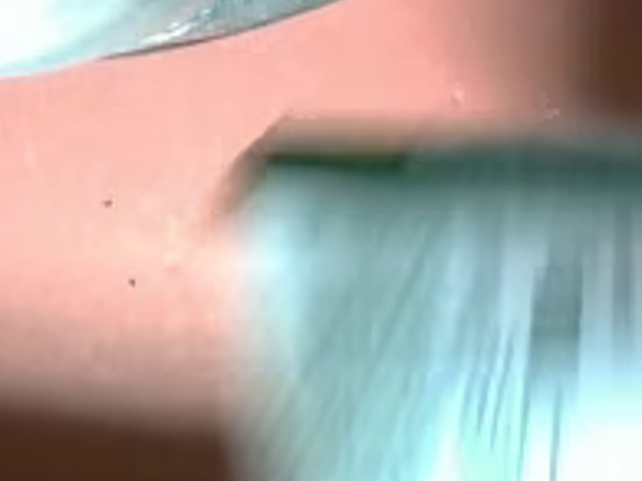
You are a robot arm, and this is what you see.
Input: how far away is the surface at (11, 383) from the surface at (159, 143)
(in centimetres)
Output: 6.1 centimetres.
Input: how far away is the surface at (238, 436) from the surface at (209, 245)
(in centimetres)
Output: 4.1 centimetres.
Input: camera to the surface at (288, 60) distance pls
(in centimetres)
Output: 19.6 centimetres.
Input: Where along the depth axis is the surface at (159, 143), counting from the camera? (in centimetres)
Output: 20.5 centimetres.
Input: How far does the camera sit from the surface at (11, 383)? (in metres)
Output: 0.228 metres.
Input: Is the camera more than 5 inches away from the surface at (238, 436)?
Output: Yes.
